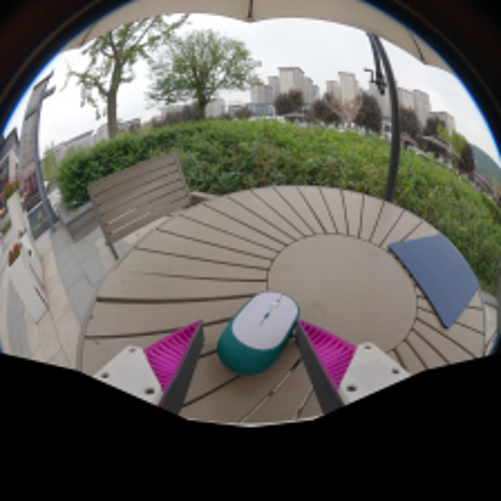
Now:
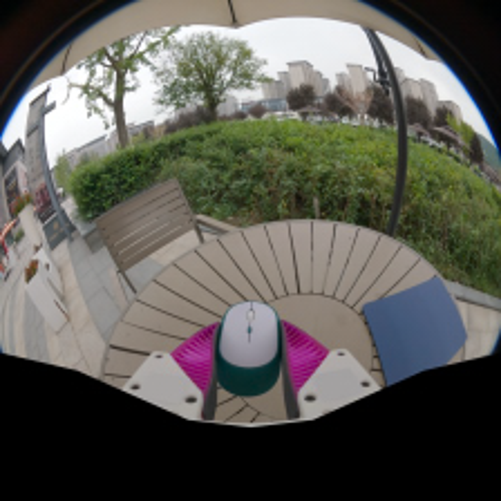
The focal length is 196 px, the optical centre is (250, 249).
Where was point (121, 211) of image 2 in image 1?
[116, 179]
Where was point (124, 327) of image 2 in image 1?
[116, 275]
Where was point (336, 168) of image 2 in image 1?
[327, 162]
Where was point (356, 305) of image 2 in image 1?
[382, 244]
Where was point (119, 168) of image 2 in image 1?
[107, 157]
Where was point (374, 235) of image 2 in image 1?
[379, 201]
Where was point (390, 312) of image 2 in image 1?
[413, 251]
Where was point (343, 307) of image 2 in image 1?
[370, 246]
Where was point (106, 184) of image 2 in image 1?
[93, 172]
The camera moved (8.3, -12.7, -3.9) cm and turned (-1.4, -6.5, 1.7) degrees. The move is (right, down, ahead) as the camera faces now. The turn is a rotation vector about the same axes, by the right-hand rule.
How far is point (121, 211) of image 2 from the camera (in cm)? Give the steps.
In image 1: (116, 179)
Lens distortion: too large to triangulate
Depth: about 74.6 cm
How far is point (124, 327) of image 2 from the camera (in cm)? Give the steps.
In image 1: (116, 275)
Lens distortion: too large to triangulate
Depth: about 33.6 cm
